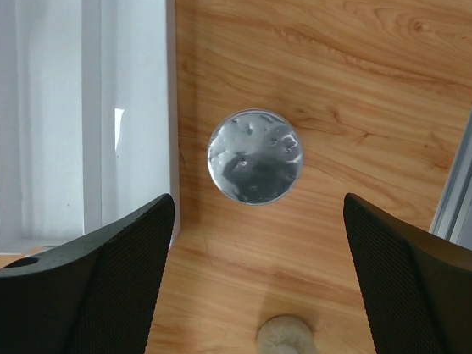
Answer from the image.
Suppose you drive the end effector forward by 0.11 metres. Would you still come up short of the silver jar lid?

No

